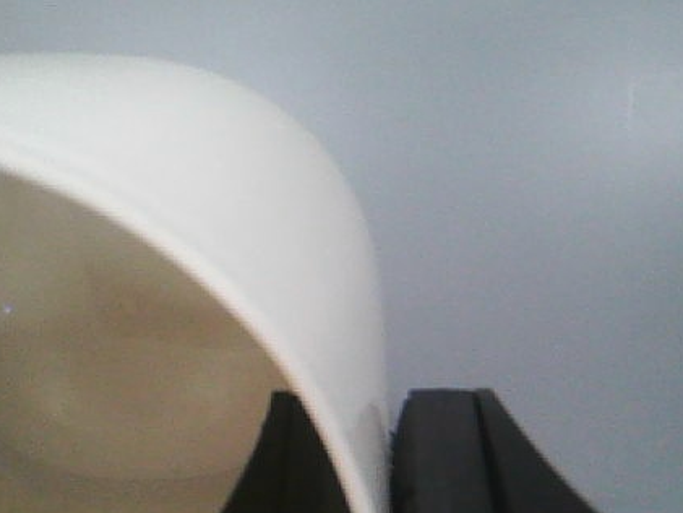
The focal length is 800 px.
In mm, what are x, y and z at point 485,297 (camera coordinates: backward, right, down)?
(-1134, 205, 59)

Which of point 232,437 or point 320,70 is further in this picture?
point 320,70

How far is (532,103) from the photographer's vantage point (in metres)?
1.14

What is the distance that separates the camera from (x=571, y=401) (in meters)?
1.11

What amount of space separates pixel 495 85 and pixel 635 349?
42.4 cm

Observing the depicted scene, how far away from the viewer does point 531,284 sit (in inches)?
44.32

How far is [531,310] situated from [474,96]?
1.052 ft

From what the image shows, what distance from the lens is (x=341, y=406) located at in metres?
0.09

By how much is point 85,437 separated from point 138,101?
90 mm

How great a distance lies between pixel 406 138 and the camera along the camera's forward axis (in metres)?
1.17

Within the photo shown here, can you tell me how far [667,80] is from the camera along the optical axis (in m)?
1.11

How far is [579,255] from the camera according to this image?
1.12 m

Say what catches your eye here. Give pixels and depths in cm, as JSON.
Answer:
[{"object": "white bin", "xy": [189, 179], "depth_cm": 11.7}]

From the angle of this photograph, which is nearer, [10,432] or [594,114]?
[10,432]

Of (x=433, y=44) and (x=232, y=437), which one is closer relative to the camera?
(x=232, y=437)

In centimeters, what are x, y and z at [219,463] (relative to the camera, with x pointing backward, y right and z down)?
(-19.1, -2.8, 4.8)

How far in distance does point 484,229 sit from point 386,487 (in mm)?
1065

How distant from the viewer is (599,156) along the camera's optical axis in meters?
1.12
